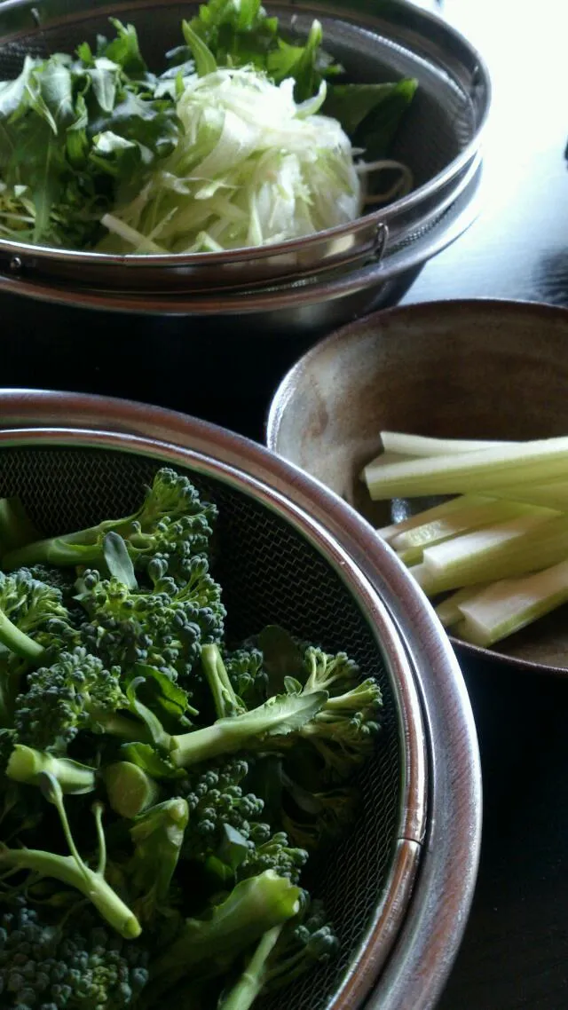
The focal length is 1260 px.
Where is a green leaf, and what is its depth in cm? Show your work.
Location: (370, 112)
Edge pixels: (326, 114), (407, 107)
Span in pixels = √((407 − 326)² + (114 − 107)²) = 81 px
Real span ≈ 4.3 cm
Distance = focal length × real span / span in pixels = 1260 × 4.3 / 81 = 66.9 cm
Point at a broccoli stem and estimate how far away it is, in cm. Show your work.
Location: (247, 727)
Edge pixels: (169, 755), (326, 699)
Span in pixels = √((326 − 169)² + (755 − 699)²) = 167 px
Real span ≈ 4.6 cm
Distance = focal length × real span / span in pixels = 1260 × 4.6 / 167 = 34.7 cm
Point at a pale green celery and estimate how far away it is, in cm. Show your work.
Location: (459, 524)
Edge pixels: (392, 544), (554, 514)
Span in pixels = √((554 − 392)² + (544 − 514)²) = 165 px
Real span ≈ 6.8 cm
Distance = focal length × real span / span in pixels = 1260 × 6.8 / 165 = 51.9 cm
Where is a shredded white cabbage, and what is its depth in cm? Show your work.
Location: (242, 170)
Edge pixels: (106, 225), (343, 132)
Span in pixels = √((343 − 106)² + (225 − 132)²) = 255 px
Real span ≈ 12.1 cm
Distance = focal length × real span / span in pixels = 1260 × 12.1 / 255 = 59.8 cm
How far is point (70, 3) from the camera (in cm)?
66.3
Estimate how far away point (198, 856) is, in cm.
34.2
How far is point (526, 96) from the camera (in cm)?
81.4
